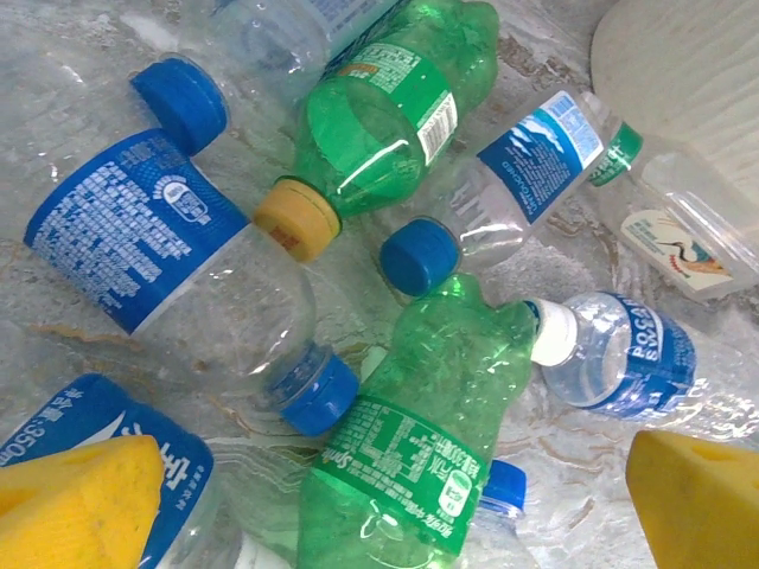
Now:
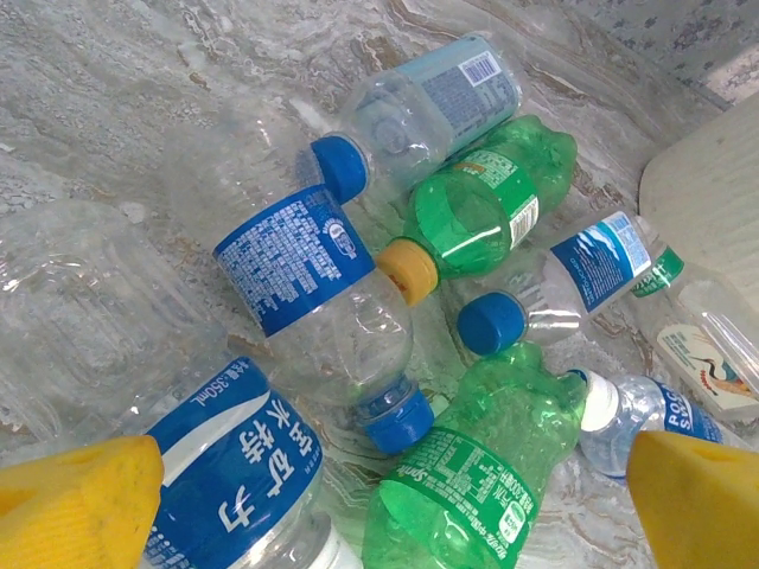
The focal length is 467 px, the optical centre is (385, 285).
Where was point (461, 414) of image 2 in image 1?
[390, 375]
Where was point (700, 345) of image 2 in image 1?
[667, 229]
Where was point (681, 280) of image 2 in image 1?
[641, 158]
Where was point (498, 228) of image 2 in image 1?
[404, 142]
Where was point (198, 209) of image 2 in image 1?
out of view
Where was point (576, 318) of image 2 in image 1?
[518, 232]
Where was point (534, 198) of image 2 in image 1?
[447, 95]
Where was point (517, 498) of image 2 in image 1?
[459, 465]
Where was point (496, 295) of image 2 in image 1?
[419, 223]
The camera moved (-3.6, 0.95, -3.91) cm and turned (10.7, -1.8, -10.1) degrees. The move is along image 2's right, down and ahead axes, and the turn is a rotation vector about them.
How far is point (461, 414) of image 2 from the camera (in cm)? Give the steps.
In image 1: (390, 375)
Lens distortion: small
With the camera's turn undone = (390, 375) rotated by (-10.7, 1.8, 10.1) degrees = (381, 470)
Shift in x = 381 - 461 = -80 px
Pixels from centre = 381 - 385 = -4 px
Depth = (focal length × move right - pixels from centre × move ahead) / shift = (467 × (-3.6) - (-4) × (-3.91)) / (-80) = (-1681.2 - 15.64) / (-80) = -1696.84 / (-80) = 21.2 cm
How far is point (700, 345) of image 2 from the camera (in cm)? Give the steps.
In image 1: (667, 229)
Lens distortion: small
With the camera's turn undone = (667, 229) rotated by (-10.7, 1.8, 10.1) degrees = (687, 369)
Shift in y = 369 - 345 = 24 px
Pixels from centre = 369 - 285 = 84 px
Depth = (focal length × move down - pixels from centre × move ahead) / shift = (467 × 0.95 - 84 × (-3.91)) / 24 = (443.65 - (-328.44)) / 24 = 772.09 / 24 = 32.2 cm
